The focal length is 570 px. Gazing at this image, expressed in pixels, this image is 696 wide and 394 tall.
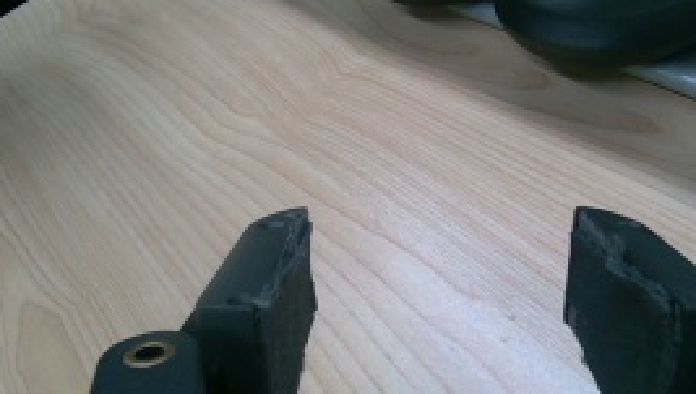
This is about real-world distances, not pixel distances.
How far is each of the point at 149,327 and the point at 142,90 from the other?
0.547ft

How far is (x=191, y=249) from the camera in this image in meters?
0.242

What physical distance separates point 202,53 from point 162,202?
115 millimetres

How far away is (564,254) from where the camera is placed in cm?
18.2

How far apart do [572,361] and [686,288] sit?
0.100 m

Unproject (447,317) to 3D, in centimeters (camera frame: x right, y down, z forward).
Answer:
(3.3, 3.9, 18.2)

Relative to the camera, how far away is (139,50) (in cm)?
37.2

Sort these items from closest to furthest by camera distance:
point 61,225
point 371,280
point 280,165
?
1. point 371,280
2. point 280,165
3. point 61,225

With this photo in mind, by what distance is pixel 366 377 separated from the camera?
0.179 meters

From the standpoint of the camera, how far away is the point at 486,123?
232mm

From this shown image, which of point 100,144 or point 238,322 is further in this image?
point 100,144

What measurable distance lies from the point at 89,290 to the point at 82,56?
20.7cm

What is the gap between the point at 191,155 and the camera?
0.284 meters

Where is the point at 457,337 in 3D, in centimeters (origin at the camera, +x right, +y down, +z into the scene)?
(3.5, 4.5, 17.7)

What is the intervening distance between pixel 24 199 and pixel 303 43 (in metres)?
0.166

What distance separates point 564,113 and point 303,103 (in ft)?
0.405

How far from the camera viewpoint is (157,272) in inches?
9.42

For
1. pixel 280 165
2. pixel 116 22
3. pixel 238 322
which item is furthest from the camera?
pixel 116 22

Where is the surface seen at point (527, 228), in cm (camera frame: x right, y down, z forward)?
(6.3, 1.1, 19.4)

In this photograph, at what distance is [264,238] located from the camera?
0.090 m

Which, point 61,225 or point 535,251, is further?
point 61,225

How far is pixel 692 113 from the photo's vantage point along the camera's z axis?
201mm

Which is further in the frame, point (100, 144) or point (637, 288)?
point (100, 144)
